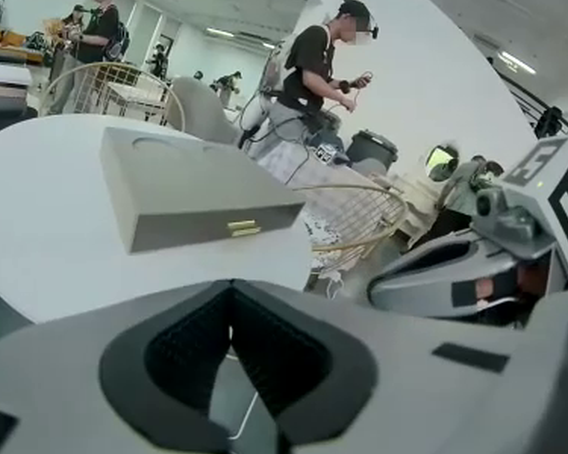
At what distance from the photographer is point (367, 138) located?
2587 mm

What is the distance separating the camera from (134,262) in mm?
165

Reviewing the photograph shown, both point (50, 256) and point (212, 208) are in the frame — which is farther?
point (212, 208)

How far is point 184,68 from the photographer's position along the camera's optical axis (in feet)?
13.784

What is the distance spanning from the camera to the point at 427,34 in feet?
8.017

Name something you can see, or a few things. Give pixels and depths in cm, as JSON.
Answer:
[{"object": "box", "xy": [194, 192], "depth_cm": 20.9}]

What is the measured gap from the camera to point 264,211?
26.8 centimetres

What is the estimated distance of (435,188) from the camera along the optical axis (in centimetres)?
303.7

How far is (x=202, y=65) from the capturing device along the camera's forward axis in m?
4.351

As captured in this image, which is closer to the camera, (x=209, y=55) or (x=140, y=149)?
(x=140, y=149)

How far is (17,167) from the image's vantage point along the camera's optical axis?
0.138m

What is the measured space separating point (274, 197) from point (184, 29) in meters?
6.040

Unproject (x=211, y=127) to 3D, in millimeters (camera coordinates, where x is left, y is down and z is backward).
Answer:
(332, -459, -958)

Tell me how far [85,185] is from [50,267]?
119mm

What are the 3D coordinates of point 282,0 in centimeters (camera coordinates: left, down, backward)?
(-18.6, -356.6, -259.0)

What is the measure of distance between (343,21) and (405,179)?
2.477 meters

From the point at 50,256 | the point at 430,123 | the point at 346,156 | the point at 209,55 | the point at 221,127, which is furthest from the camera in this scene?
the point at 209,55

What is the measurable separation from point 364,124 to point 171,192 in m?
3.469
